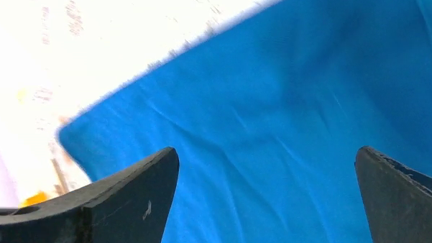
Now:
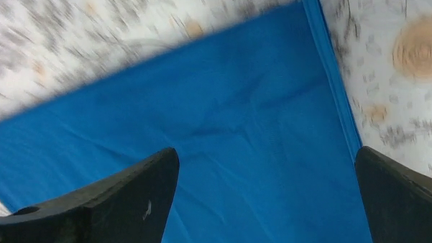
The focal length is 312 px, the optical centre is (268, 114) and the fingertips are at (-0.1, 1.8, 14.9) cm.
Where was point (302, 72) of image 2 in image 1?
[396, 25]
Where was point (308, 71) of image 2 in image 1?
[403, 23]
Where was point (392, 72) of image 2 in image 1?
out of view
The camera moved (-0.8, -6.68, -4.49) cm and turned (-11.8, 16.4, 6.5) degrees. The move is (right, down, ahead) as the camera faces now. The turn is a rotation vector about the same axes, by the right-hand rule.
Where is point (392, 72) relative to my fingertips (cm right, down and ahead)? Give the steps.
Same point in image 1: out of view, so can't triangulate
Depth ≈ 20.0 cm
Right of the camera = (x - centre x) * depth / focal length = (392 - 268) * 20.0 / 312 = 7.9 cm
Down from the camera = (y - centre y) * depth / focal length = (72 - 114) * 20.0 / 312 = -2.7 cm
From the fingertips = (right, down, depth) - fingertips = (7.9, -2.7, 20.0) - (-0.1, 1.8, 14.9) = (8.0, -4.5, 5.1) cm
If I closed now, would that point be between the fingertips? no
